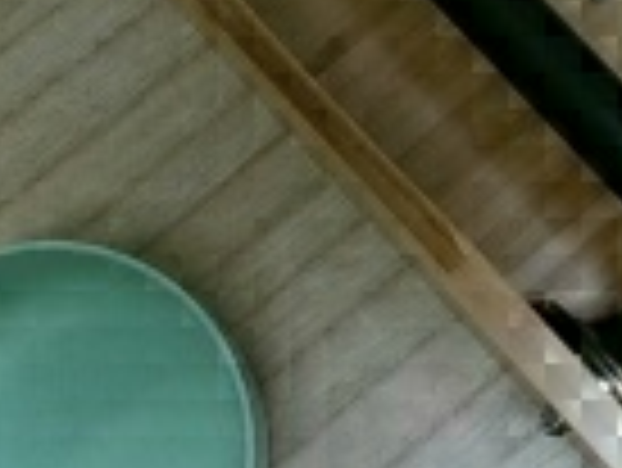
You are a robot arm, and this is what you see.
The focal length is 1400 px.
### Of the bowl at 52,452 and the point at 515,347, which sits deeper in the scene?
the bowl at 52,452

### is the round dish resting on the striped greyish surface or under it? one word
on

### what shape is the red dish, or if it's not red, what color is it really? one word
green

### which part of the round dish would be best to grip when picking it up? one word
rim

### What is the distance between the camera and the point at 410,115?
43.9 cm

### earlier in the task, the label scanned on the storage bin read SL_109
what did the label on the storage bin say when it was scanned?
the storage bin label said SL_109.

### Estimate the camera's range to the spot at 519,52.
36.5 cm

### Compute the depth of the point at 392,184 in camera coordinates.
33.9 cm

